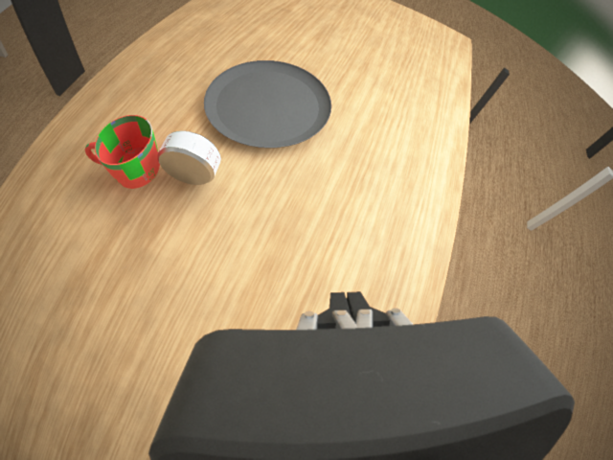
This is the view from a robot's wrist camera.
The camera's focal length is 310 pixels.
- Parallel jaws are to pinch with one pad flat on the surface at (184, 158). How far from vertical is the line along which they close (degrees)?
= 89
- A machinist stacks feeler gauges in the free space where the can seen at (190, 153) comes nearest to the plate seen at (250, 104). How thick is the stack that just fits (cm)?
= 5.1
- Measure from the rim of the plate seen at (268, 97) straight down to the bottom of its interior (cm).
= 1.3
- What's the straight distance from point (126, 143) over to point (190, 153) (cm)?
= 15.4
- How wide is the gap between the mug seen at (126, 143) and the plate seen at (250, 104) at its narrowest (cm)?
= 9.4
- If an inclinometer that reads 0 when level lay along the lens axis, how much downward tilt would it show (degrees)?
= 65
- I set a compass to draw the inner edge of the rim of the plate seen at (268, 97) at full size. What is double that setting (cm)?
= 21.8
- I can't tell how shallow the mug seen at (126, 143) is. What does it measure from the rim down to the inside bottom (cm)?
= 7.0
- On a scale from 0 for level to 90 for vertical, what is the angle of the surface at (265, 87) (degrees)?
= 0
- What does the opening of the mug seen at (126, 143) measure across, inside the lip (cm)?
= 8.5
